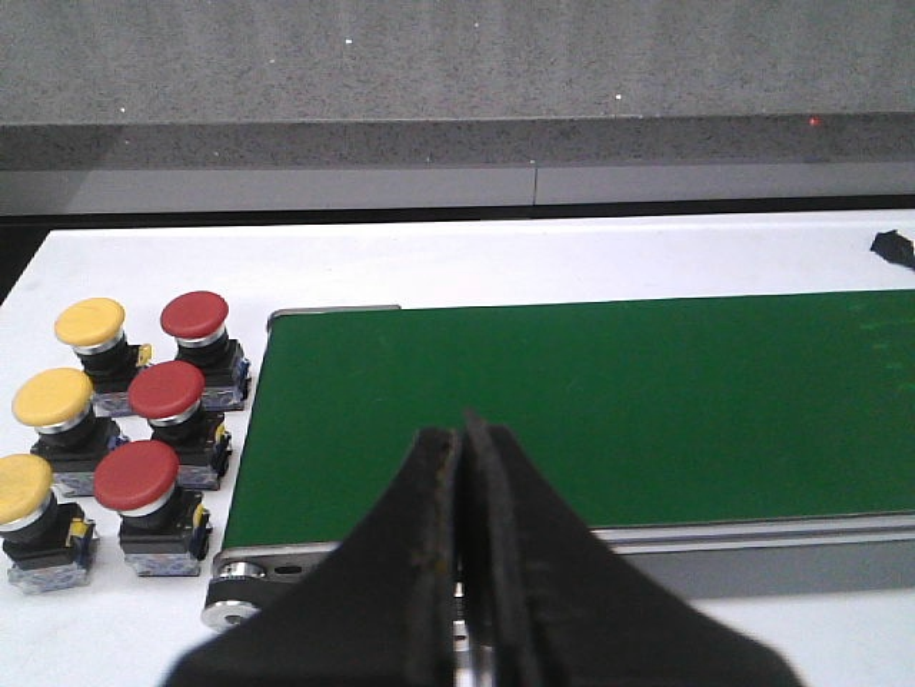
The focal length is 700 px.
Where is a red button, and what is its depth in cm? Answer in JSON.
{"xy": [137, 473], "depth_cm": 33.1}
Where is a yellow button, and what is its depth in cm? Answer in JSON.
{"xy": [90, 322], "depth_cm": 41.0}
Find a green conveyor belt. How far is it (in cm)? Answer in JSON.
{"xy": [681, 411], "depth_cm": 35.9}
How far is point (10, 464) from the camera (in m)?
0.335
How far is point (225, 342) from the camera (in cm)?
42.9
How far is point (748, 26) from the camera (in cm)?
66.6
